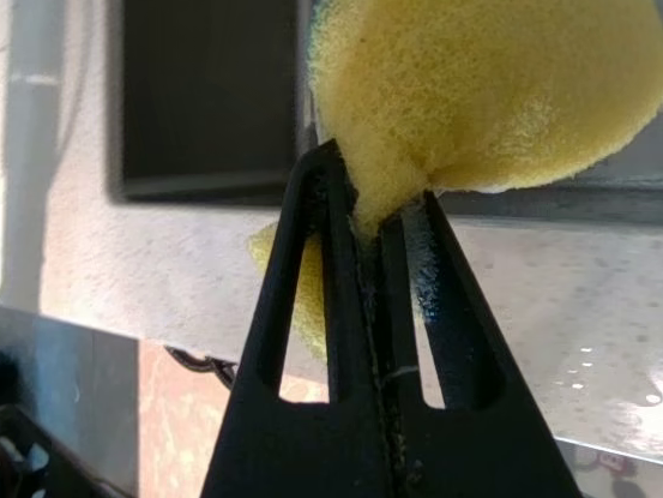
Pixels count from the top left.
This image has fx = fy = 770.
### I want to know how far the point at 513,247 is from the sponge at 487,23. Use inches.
Around 10.9 inches, point to point.

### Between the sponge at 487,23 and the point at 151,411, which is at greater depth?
The point at 151,411 is more distant.

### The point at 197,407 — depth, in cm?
It's about 199.6 centimeters away.

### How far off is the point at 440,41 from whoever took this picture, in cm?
It's 10.9 centimeters away.

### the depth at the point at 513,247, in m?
It's roughly 0.379 meters from the lens.

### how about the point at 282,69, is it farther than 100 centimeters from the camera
nope

